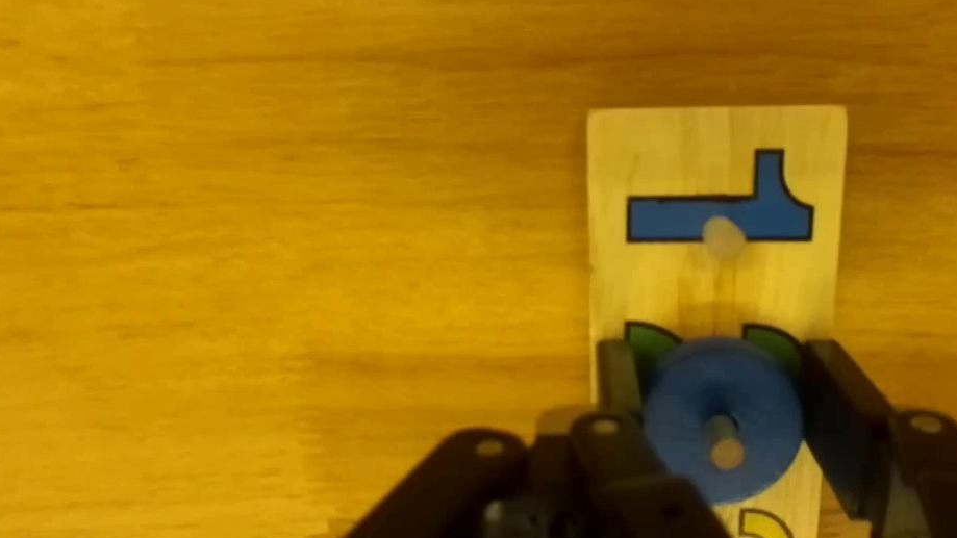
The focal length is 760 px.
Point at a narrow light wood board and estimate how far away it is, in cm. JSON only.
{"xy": [652, 288], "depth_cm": 16.5}
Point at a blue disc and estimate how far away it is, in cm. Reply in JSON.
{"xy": [687, 413], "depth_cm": 15.5}
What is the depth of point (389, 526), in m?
0.098
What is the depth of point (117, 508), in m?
0.193
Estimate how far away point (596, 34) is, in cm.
16.1
